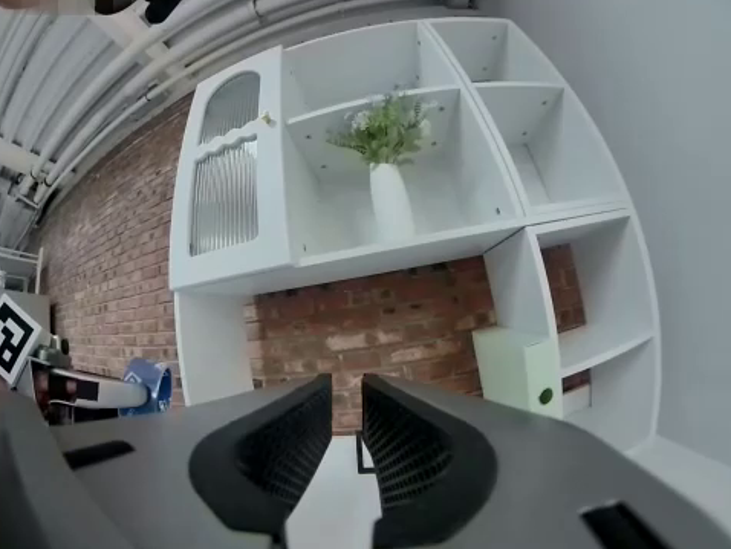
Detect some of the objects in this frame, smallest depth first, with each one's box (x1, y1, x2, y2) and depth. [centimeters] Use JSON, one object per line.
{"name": "white shelf cabinet", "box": [170, 17, 659, 450], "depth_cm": 35.1}
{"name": "green plant", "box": [327, 93, 436, 165], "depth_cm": 41.2}
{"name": "white vase", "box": [370, 164, 414, 242], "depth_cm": 43.3}

